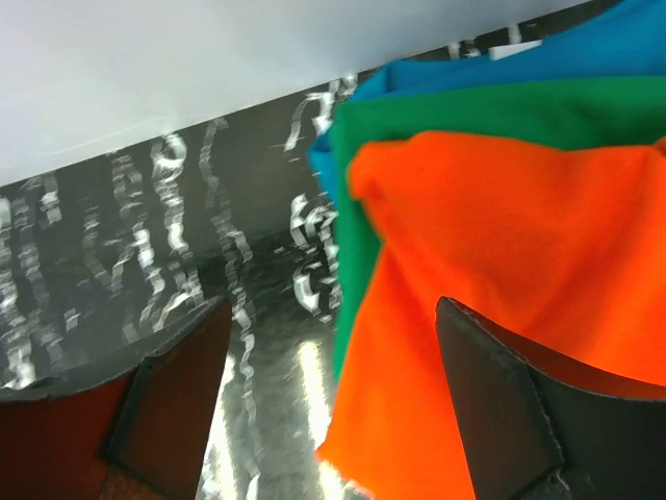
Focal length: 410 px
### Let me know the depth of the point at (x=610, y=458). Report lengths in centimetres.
about 5.7 centimetres

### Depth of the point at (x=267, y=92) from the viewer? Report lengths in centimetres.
about 27.2 centimetres

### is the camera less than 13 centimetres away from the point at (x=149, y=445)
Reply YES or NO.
YES

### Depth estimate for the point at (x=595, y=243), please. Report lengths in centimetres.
about 15.5 centimetres

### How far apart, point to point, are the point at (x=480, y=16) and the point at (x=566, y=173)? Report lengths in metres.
about 0.117 metres

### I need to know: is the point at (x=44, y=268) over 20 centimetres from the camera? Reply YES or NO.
YES

